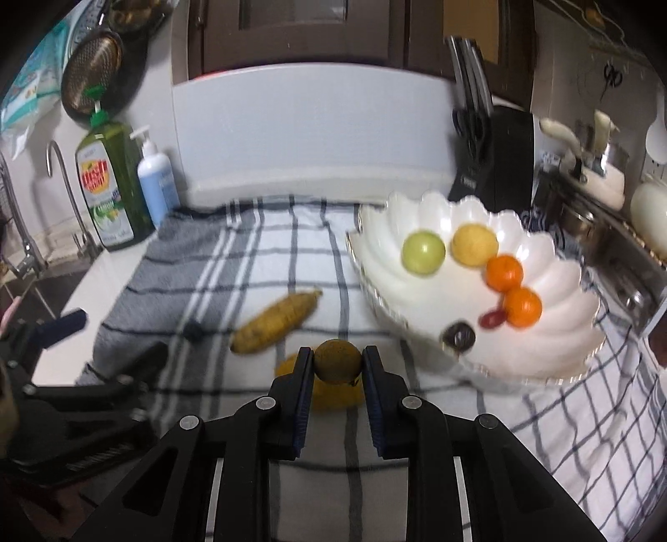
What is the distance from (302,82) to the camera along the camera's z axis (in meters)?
0.314

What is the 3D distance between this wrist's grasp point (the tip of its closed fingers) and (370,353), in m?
0.022

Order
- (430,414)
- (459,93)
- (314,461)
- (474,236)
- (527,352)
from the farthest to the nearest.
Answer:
(459,93) > (474,236) > (527,352) > (314,461) > (430,414)

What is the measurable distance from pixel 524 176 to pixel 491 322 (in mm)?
320

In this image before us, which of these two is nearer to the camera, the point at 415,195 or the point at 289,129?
the point at 289,129

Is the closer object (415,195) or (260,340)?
(260,340)

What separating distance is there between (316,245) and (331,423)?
8.91 inches

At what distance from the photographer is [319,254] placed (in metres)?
0.320

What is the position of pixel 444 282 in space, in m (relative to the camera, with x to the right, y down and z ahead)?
(0.123, -0.006, 0.278)

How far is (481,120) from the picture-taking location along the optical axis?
0.916 ft

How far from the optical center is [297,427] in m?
0.070

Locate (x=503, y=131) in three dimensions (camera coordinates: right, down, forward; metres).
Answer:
(0.257, -0.240, 0.282)

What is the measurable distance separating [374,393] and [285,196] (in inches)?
15.84

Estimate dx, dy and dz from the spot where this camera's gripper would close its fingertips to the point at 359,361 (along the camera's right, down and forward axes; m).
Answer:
(0.009, -0.003, -0.016)

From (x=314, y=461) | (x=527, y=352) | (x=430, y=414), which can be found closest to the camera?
(x=430, y=414)

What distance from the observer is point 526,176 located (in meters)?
0.337

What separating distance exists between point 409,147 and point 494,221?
0.712 ft

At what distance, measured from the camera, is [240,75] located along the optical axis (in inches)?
11.26

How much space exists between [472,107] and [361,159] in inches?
8.75

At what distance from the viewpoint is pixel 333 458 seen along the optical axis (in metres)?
0.148

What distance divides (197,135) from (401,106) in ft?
1.170

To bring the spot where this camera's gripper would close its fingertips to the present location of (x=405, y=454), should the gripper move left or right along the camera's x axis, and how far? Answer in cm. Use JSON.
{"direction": "right", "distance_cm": 2.0}

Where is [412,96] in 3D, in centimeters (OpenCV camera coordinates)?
(13.0, -33.2, 34.3)

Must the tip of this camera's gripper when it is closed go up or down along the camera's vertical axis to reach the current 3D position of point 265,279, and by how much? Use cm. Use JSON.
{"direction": "up", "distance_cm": 4.4}

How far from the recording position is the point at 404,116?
0.370m

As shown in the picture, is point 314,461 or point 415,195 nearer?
point 314,461

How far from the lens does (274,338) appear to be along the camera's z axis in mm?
207
